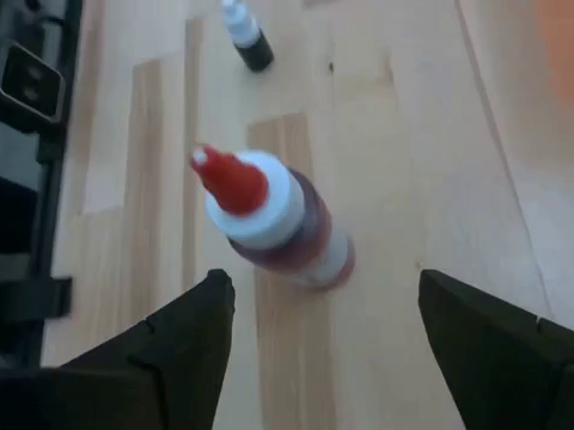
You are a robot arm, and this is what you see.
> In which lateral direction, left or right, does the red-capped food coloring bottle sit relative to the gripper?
left
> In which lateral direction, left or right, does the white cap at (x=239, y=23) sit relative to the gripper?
left
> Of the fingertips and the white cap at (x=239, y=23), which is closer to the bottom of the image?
the fingertips
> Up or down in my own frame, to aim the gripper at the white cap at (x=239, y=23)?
up
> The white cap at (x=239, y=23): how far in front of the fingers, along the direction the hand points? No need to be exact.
140 mm
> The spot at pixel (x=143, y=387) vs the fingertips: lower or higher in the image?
lower
